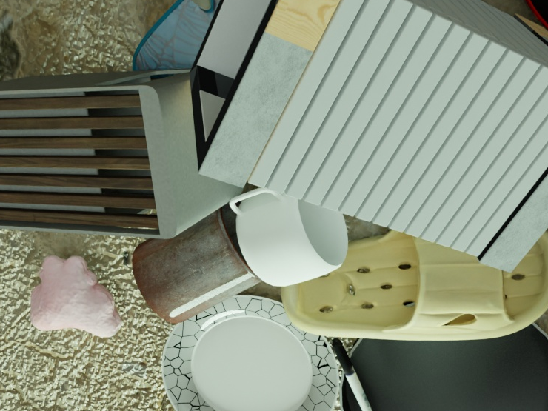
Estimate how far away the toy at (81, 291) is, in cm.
70.1
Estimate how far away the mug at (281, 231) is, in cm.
60.5
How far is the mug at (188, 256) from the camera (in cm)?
65.3
